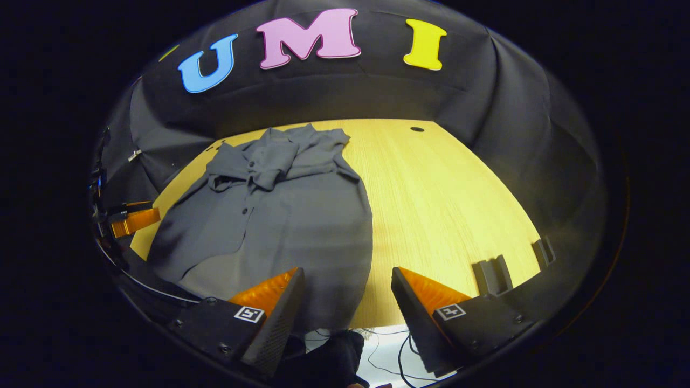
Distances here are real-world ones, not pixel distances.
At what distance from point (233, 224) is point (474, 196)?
462mm

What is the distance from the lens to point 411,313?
8.0 cm

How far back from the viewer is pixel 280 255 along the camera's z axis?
21.5cm

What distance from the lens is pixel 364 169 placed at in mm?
368

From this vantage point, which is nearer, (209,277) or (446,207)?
(209,277)

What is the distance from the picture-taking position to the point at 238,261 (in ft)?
0.681

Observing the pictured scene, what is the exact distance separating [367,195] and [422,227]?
0.342 feet

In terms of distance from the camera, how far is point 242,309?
6.1cm

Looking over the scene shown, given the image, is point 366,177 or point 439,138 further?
point 439,138

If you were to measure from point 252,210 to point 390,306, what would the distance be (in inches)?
11.01

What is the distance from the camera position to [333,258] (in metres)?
0.208

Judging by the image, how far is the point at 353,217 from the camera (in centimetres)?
25.5

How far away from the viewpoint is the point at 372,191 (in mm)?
309

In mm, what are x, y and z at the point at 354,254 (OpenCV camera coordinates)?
(12, 81, 210)

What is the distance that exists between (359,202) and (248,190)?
227 mm

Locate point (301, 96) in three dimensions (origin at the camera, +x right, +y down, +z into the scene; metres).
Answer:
(-0.174, -0.456, 0.553)

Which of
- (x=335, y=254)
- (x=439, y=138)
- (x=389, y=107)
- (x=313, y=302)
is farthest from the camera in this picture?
(x=389, y=107)

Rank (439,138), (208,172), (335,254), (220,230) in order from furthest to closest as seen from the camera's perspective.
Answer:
(439,138)
(208,172)
(220,230)
(335,254)

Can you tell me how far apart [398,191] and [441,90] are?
60.1cm

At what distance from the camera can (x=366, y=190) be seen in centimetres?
31.3

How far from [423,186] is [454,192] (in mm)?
66

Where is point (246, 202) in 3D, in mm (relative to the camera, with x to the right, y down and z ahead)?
(-194, 10, 298)
